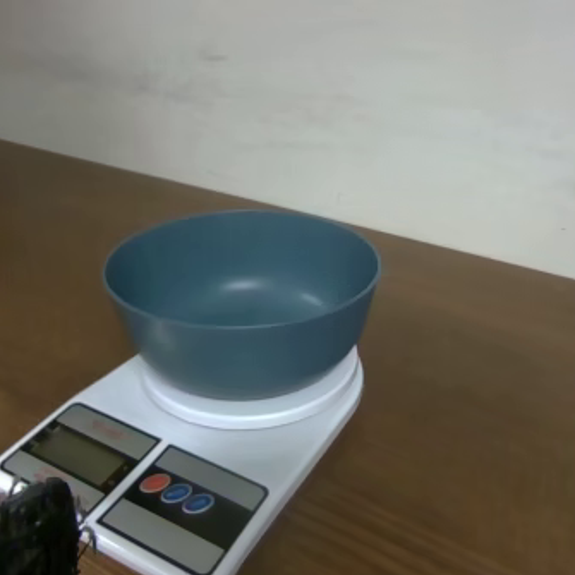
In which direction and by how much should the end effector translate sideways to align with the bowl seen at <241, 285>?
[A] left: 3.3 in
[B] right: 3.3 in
[A] left: 3.3 in
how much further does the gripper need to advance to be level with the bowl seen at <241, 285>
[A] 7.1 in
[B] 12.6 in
[B] 12.6 in
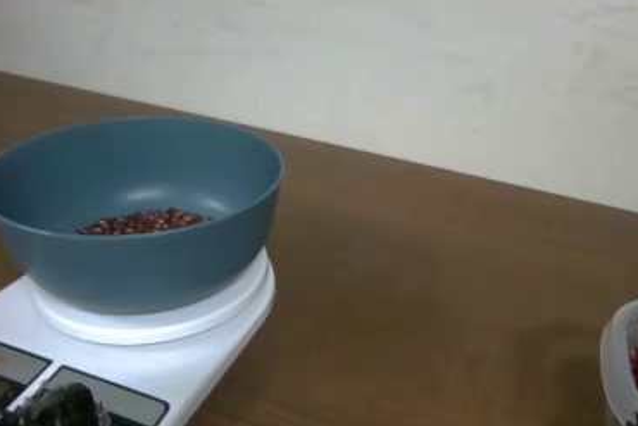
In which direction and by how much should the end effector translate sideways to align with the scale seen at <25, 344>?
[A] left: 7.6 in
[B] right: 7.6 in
[A] left: 7.6 in
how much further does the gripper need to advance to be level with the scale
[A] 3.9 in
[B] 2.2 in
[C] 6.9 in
[C] 6.9 in
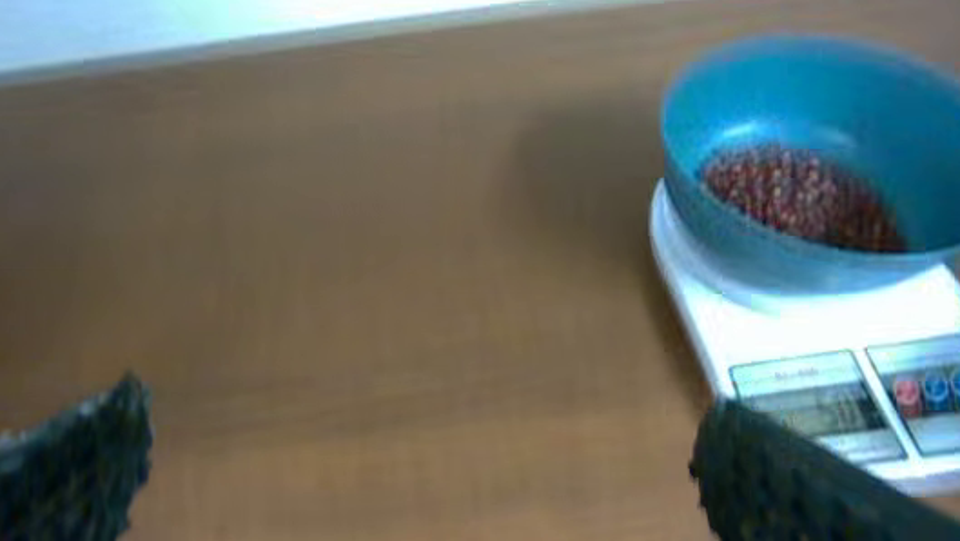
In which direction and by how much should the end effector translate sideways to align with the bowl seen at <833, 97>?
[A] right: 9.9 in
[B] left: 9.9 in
[A] right: 9.9 in
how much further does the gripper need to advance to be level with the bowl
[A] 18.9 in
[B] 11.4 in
[B] 11.4 in
